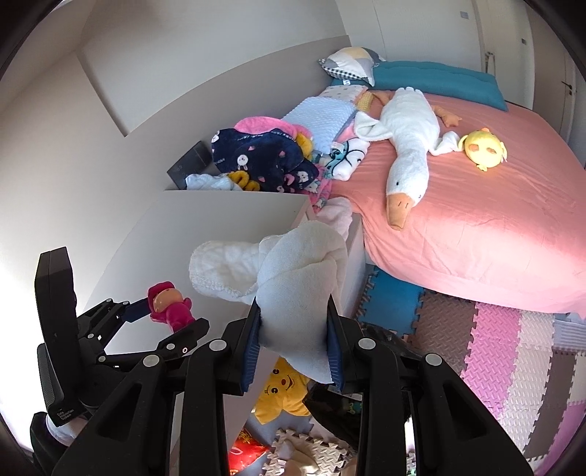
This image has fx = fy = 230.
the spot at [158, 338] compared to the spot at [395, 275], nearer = the spot at [158, 338]
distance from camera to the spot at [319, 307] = 10.4 cm
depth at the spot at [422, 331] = 79.5 cm
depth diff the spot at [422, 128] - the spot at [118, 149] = 24.7 cm
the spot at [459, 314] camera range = 76.5 cm
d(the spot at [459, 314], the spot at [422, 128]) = 80.1 cm
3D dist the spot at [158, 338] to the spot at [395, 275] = 86.6 cm
